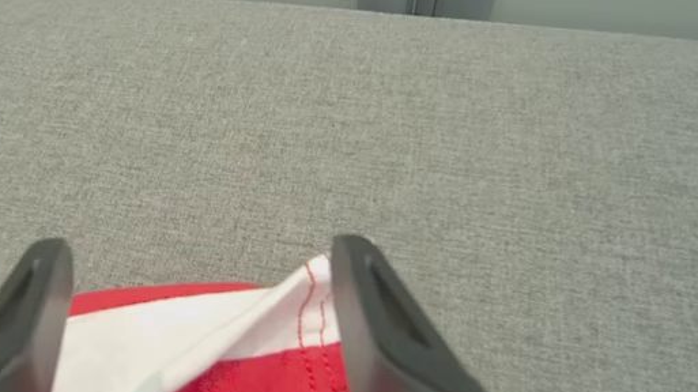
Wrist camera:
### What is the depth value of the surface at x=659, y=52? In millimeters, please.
278 mm.

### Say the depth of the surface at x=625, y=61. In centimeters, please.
27.1 cm.

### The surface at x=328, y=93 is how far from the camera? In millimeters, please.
249 mm.

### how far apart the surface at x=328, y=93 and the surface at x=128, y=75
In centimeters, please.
7.7 cm.

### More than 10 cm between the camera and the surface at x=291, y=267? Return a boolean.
True

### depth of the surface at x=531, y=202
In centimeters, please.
22.1 cm.

